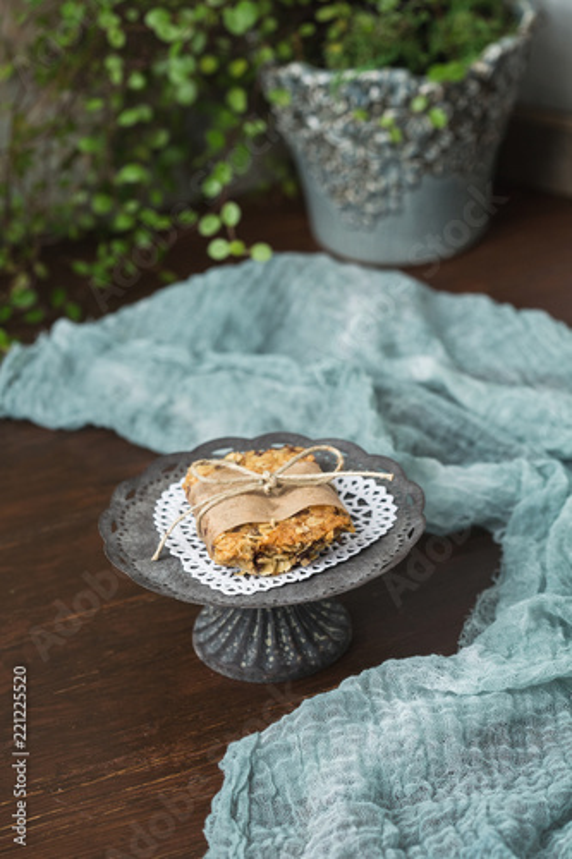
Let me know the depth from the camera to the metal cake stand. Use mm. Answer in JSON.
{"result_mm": 841}
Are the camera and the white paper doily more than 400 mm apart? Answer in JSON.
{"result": true}
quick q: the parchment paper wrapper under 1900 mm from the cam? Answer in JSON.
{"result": true}
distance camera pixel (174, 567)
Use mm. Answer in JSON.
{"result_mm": 818}
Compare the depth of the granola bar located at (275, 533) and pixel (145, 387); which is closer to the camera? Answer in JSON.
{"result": "granola bar located at (275, 533)"}
